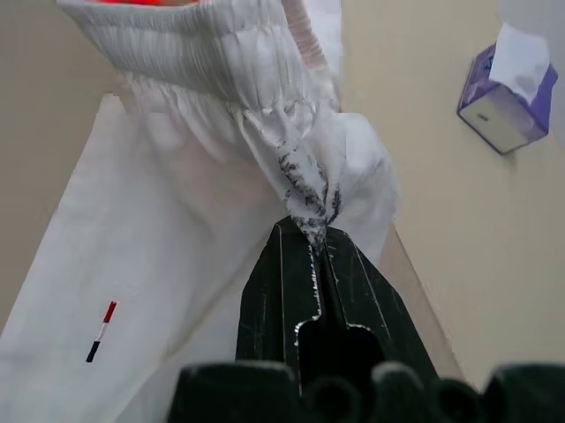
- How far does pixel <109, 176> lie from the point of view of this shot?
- 9.3 inches.
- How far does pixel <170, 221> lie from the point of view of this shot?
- 9.5 inches.
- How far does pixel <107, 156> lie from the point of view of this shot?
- 9.5 inches.
